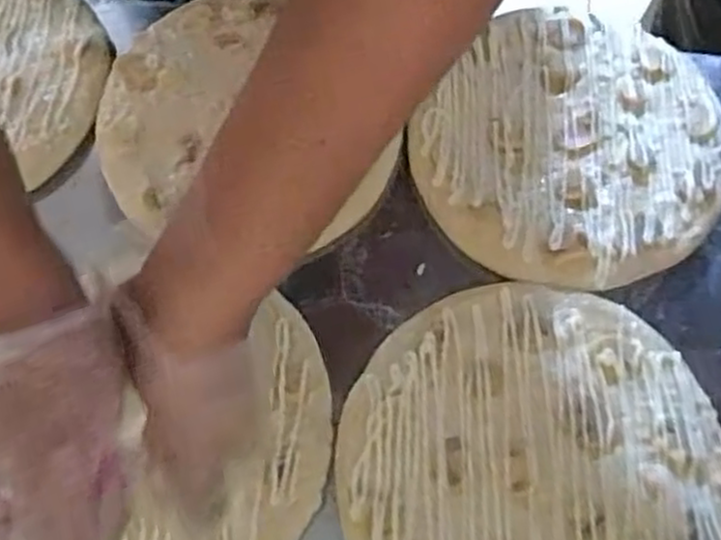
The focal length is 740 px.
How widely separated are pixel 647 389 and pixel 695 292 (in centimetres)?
7.5

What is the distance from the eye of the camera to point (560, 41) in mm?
485

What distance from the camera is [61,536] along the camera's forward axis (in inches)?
10.22

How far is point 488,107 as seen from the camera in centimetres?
47.8

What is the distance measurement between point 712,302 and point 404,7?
291 millimetres

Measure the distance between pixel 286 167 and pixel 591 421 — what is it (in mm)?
237

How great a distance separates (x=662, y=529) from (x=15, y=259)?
1.108 ft

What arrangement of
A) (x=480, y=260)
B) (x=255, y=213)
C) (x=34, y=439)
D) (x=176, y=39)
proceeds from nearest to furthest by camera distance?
1. (x=34, y=439)
2. (x=255, y=213)
3. (x=480, y=260)
4. (x=176, y=39)

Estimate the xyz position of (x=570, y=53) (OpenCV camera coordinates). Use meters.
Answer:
(0.142, -0.147, 0.483)

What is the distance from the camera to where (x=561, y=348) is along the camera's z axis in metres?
0.429

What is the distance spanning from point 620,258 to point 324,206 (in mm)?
222

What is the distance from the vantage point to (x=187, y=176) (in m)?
0.483

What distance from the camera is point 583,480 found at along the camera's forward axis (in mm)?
412

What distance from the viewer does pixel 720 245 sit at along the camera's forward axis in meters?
0.463

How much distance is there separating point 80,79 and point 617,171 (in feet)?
1.186

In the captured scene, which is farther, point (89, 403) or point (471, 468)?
point (471, 468)

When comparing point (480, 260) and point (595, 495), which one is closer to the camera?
point (595, 495)

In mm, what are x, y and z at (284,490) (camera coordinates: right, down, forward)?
(-40, 115, 417)

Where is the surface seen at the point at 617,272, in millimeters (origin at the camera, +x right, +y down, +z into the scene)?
(151, 0, 438)

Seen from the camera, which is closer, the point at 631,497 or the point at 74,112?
the point at 631,497

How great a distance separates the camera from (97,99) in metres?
0.501

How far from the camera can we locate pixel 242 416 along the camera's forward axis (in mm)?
338

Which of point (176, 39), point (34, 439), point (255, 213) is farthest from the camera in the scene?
point (176, 39)
